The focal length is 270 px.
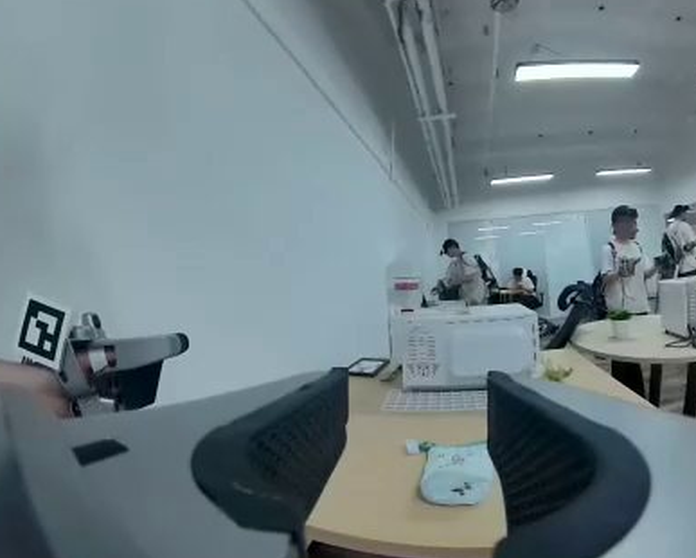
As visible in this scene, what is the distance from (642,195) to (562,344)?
19.306ft

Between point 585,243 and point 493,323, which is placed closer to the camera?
point 493,323

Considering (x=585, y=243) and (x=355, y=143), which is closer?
(x=355, y=143)

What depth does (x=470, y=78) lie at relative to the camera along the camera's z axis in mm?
2688

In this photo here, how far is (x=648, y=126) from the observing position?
2560 mm

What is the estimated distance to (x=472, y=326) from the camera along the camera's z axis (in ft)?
2.656

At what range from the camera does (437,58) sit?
61.78 inches

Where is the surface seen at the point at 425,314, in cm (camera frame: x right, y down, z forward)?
(27.3, 13.1, 95.4)

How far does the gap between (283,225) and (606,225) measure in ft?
20.510

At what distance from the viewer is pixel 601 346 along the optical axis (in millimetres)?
925

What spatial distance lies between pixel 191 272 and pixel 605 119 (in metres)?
5.822

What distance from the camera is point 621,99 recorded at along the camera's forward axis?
7.329ft

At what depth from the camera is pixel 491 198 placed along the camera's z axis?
498.5cm

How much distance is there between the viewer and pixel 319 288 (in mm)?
1293

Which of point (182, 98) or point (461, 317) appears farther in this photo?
point (461, 317)

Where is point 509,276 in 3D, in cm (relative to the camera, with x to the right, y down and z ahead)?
(328.6, 2.0, 494.2)

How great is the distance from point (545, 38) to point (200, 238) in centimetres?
365.9

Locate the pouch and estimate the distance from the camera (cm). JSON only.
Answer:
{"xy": [457, 474], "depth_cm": 44.6}
